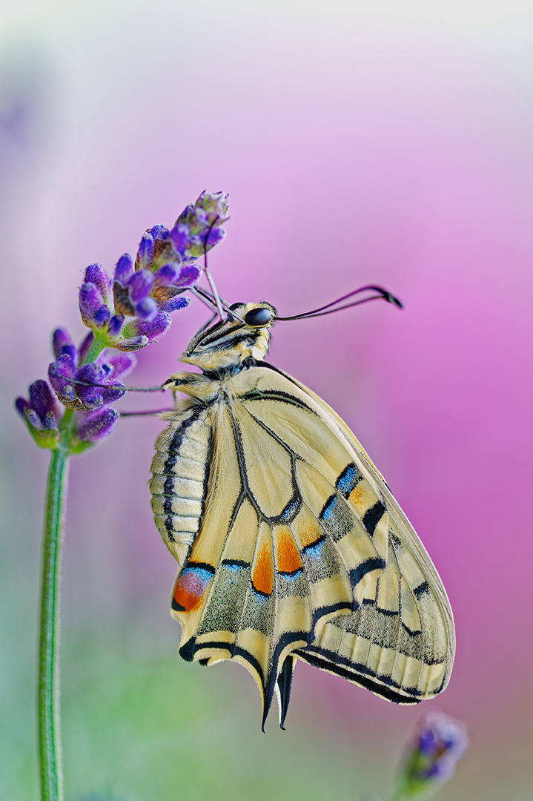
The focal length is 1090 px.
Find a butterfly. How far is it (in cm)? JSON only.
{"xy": [287, 530], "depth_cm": 11.4}
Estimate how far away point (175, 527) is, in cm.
11.1
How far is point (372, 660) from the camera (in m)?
0.110
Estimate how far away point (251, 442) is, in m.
0.117
